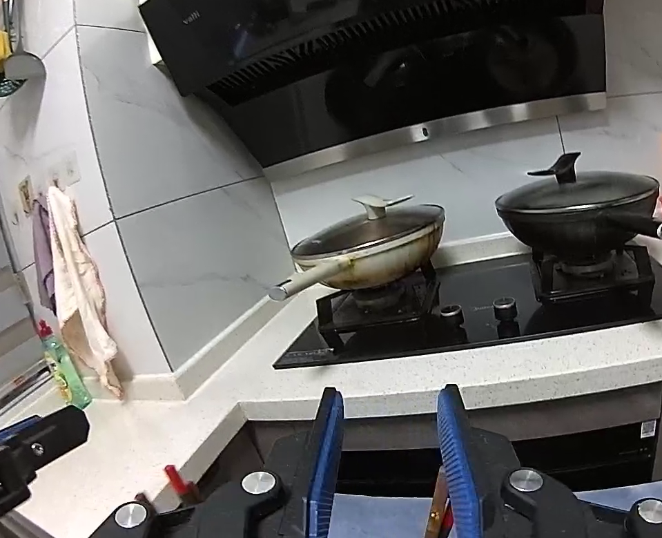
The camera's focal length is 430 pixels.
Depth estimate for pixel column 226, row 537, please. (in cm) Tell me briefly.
Maybe 6.4 cm.

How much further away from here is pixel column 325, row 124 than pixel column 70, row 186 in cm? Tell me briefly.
It's 28.1 cm farther away.

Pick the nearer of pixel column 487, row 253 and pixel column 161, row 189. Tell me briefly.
Should be pixel column 161, row 189.

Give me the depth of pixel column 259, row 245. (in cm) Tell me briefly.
Around 112.6 cm.

